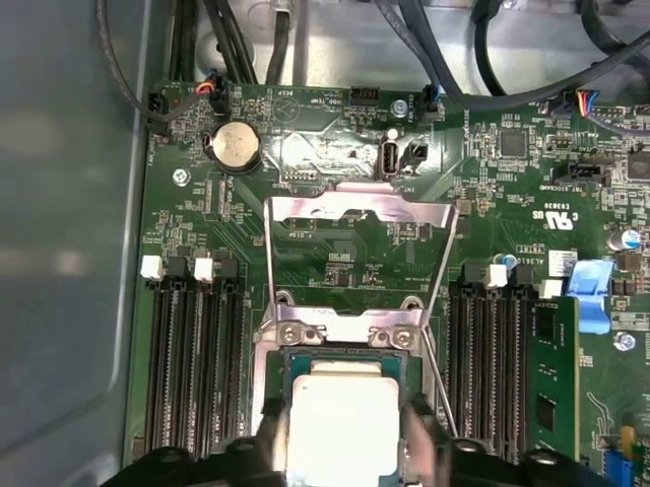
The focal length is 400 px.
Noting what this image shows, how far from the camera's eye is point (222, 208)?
175 millimetres

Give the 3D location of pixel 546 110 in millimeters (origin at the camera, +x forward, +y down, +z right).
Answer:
(181, -62, 102)

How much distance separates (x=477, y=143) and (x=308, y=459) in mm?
150

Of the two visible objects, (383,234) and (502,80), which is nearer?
(383,234)

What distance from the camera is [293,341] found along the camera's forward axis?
16.5 centimetres

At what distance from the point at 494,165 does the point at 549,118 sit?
3.5 centimetres

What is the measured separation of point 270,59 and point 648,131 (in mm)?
176

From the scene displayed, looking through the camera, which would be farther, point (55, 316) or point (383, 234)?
point (383, 234)

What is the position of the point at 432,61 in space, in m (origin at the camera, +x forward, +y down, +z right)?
(0.143, -0.067, 0.039)

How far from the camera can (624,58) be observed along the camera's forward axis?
166 mm

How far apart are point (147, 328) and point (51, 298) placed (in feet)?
0.167

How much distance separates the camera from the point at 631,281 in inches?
6.82

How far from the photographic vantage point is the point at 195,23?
0.649ft

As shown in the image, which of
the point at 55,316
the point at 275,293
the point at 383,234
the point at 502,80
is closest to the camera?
the point at 55,316

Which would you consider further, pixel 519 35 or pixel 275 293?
pixel 519 35

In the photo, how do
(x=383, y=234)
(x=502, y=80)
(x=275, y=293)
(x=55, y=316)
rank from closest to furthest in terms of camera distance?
(x=55, y=316) < (x=275, y=293) < (x=383, y=234) < (x=502, y=80)

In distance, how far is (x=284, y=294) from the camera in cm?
17.1

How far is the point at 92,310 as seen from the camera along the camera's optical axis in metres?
0.143

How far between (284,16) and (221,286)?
136 millimetres

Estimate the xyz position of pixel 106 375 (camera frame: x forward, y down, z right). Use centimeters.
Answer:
(15.4, 5.0, -8.4)

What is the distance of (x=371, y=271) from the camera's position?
173mm

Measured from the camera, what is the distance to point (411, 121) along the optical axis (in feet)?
0.589

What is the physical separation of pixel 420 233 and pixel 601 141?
94 mm
